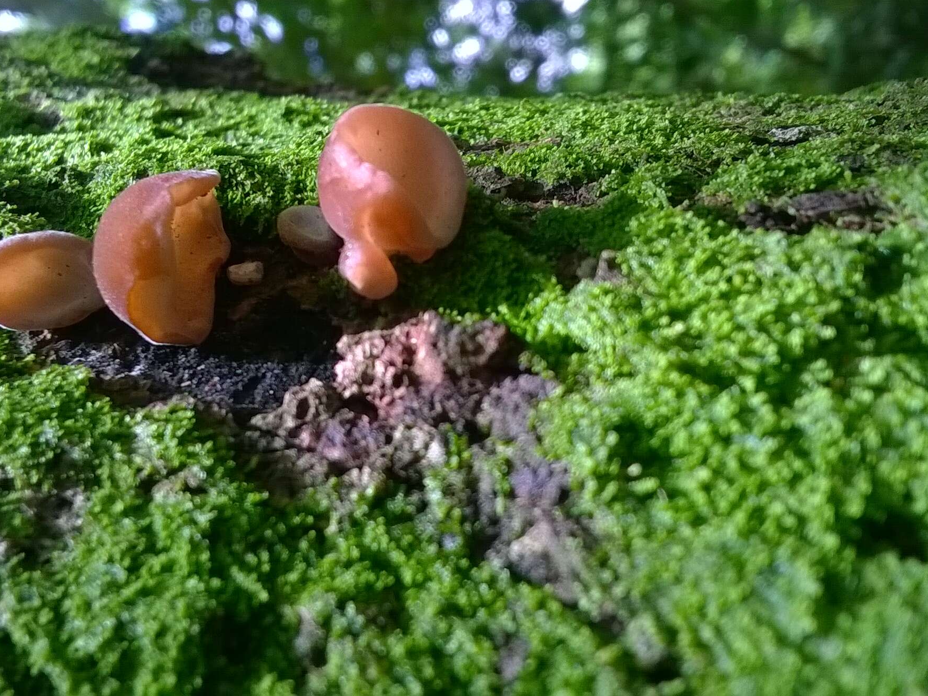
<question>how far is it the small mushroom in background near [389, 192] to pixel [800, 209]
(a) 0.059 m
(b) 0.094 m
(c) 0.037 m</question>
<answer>a</answer>
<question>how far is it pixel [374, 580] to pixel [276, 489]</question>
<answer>0.021 m.</answer>
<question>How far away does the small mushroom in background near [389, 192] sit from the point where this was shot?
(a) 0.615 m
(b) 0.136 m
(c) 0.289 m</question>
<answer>b</answer>
